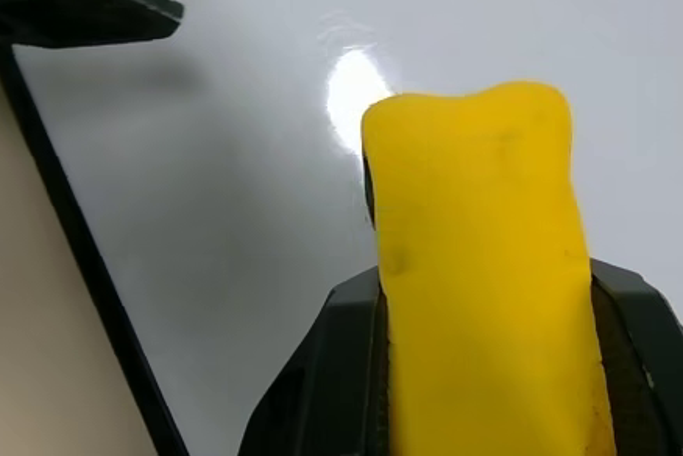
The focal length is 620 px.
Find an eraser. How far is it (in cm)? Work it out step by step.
Location: (485, 309)
Edge pixels: (387, 316), (589, 299)
Span in the image = √((589 − 387)² + (316 − 299)²) = 203 px
Real span ≈ 2.7 cm
Depth = focal length × real span ÷ span in the image = 620 × 2.7 ÷ 203 = 8.2 cm
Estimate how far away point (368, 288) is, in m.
0.09
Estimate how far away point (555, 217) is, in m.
0.09
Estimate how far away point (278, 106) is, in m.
0.12
